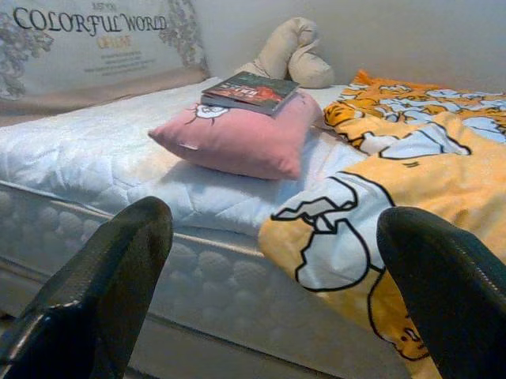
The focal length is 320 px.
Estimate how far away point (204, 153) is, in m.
0.549
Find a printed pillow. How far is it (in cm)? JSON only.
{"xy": [229, 140], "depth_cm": 53.8}
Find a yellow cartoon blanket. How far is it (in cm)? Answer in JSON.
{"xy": [436, 161], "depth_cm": 51.0}
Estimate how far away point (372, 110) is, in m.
1.015
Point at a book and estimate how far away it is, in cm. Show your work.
Pixel: (248, 91)
Opposite edges: (213, 86), (289, 98)
Apparent span = sqrt((289 - 213)**2 + (98 - 86)**2) = 77 px
Physical span ~ 15.6 cm
Distance from the camera = focal length * physical span / apparent span = 320 * 15.6 / 77 = 64.8 cm
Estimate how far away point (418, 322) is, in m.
0.084
